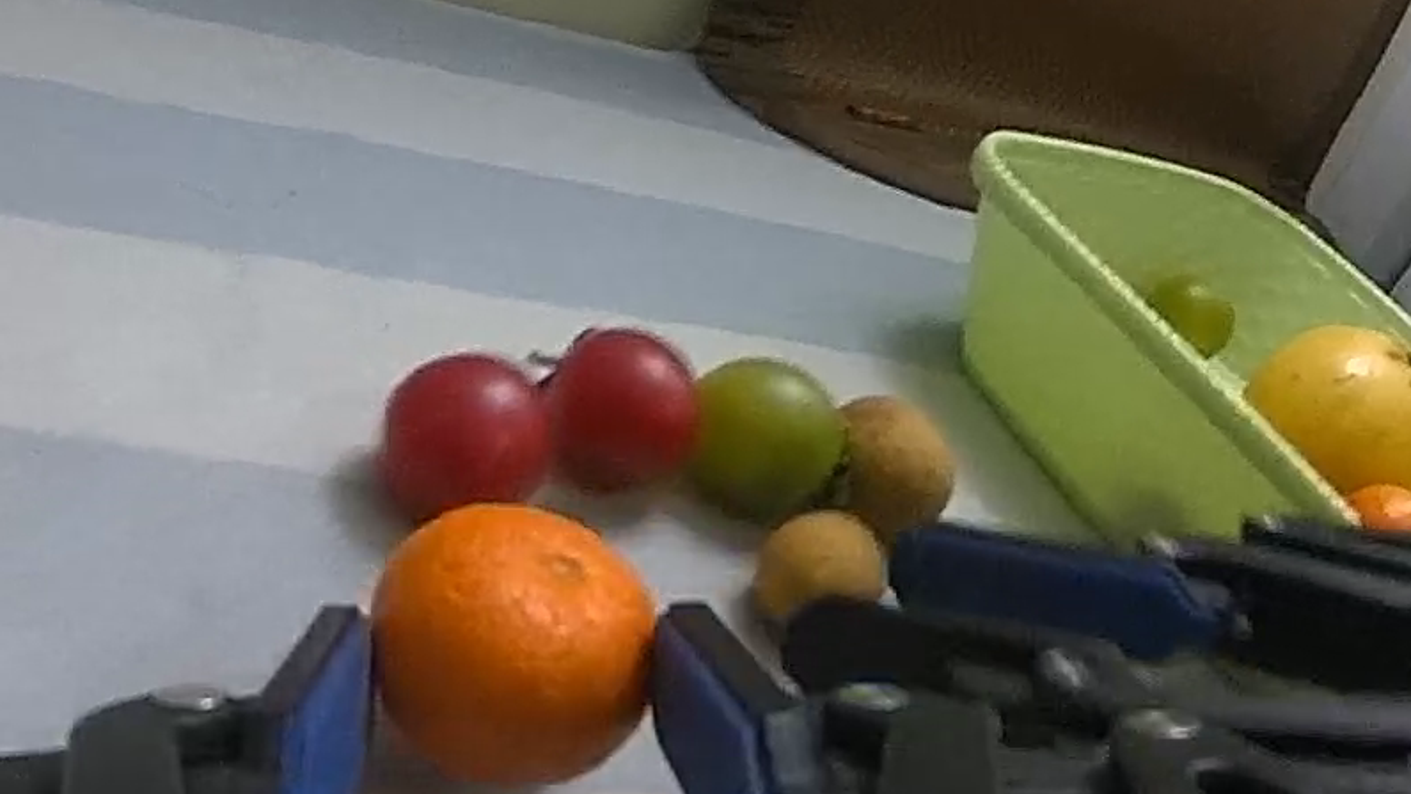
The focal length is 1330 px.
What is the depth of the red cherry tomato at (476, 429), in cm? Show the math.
Physical size ≈ 2.7 cm
Edge pixels: (379, 449), (546, 415)
Apparent size = √((546 - 379)² + (449 - 415)²) = 170 px
Depth = focal length · physical size / apparent size = 1330 · 2.7 / 170 = 21.1 cm
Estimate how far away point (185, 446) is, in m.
0.211
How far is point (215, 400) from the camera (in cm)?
22.2
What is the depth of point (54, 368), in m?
0.213
